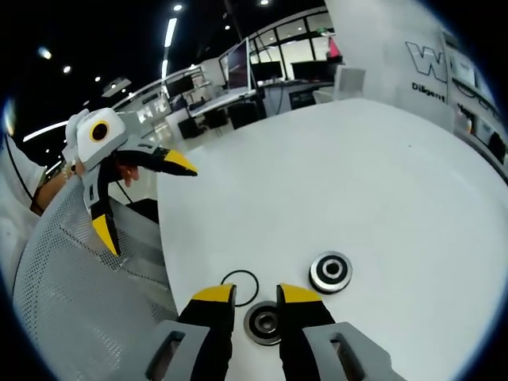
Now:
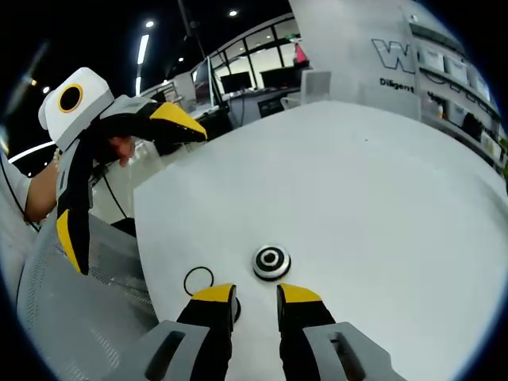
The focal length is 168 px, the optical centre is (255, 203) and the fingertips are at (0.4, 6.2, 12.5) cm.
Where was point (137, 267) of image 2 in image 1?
[159, 258]
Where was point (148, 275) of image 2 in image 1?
[171, 270]
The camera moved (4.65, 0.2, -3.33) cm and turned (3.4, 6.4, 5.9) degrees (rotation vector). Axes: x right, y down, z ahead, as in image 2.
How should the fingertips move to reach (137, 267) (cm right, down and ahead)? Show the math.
In image 1: (159, 258)
Lens distortion: too large to triangulate
Depth by eye: about 24.8 cm
Right of the camera: about -22.8 cm
Down from the camera: about 12.5 cm
From the fingertips = (right, down, depth) - fingertips = (-22.8, 12.5, 24.8) - (0.4, 6.2, 12.5) = (-23.2, 6.3, 12.3) cm
Between the fingers? no
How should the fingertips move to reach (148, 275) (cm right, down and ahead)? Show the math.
In image 1: (171, 270)
Lens distortion: too large to triangulate
Depth by eye: about 20.4 cm
Right of the camera: about -16.7 cm
Down from the camera: about 11.1 cm
From the fingertips = (right, down, depth) - fingertips = (-16.7, 11.1, 20.4) - (0.4, 6.2, 12.5) = (-17.1, 4.9, 7.9) cm
Between the fingers? no
